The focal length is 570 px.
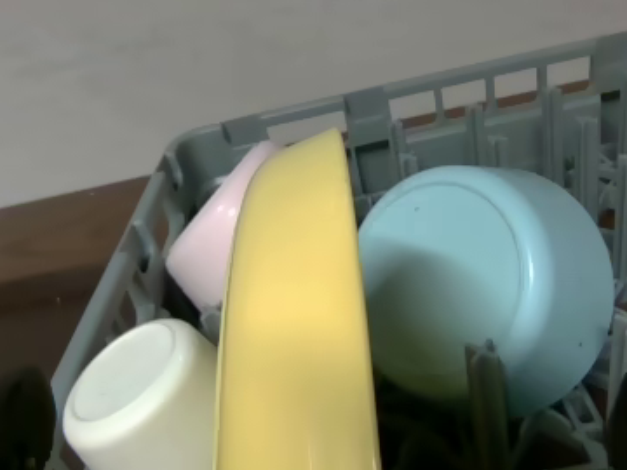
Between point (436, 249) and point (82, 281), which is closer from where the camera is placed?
point (436, 249)

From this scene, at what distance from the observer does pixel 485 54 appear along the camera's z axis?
57.7cm

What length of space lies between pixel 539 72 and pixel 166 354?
34.2cm

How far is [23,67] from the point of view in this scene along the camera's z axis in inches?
22.89

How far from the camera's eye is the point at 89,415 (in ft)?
0.644

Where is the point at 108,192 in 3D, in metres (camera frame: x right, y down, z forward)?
(-0.225, -0.047, 0.625)

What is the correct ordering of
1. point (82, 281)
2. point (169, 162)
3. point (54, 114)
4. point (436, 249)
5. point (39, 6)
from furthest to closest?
point (54, 114), point (39, 6), point (82, 281), point (169, 162), point (436, 249)

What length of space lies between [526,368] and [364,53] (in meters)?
0.433

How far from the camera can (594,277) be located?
22.4 cm

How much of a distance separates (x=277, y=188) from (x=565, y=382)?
16.1 centimetres

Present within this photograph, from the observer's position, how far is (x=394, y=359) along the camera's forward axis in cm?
24.2

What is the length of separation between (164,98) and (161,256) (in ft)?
1.025

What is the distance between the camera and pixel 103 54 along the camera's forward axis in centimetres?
57.5

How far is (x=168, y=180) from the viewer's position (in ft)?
1.288

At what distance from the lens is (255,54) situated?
0.575m

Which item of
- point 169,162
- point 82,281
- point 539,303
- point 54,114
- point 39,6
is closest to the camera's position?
point 539,303

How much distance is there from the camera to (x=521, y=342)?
20.9 cm

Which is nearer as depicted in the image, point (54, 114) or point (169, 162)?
point (169, 162)

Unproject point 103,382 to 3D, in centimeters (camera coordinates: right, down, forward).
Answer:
(-7.6, 5.3, 20.9)

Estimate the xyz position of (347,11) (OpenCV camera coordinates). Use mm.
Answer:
(34, -223, 554)

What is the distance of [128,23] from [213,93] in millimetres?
107

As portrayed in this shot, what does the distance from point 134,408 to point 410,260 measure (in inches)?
4.82
